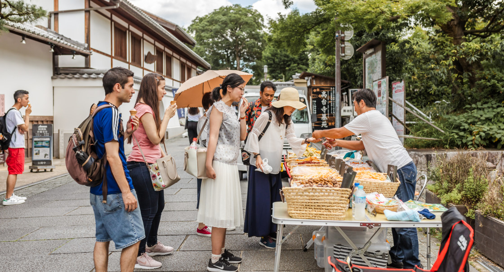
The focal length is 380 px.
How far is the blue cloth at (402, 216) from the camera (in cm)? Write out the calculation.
Opposite edges: (384, 214), (418, 215)
Physical size ≈ 25.2 cm
Apparent size = sqrt((418 - 384)^2 + (215 - 214)^2) = 34 px
Depth = focal length * physical size / apparent size = 380 * 25.2 / 34 = 281.6 cm
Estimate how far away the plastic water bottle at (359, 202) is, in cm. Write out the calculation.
Opposite edges: (360, 184), (358, 220)
Physical size ≈ 26.7 cm
Apparent size = sqrt((360 - 358)^2 + (220 - 184)^2) = 36 px
Depth = focal length * physical size / apparent size = 380 * 26.7 / 36 = 281.8 cm
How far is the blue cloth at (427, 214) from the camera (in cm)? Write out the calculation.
Opposite edges: (417, 211), (435, 217)
Physical size ≈ 14.0 cm
Apparent size = sqrt((435 - 417)^2 + (217 - 211)^2) = 19 px
Depth = focal length * physical size / apparent size = 380 * 14.0 / 19 = 280.0 cm
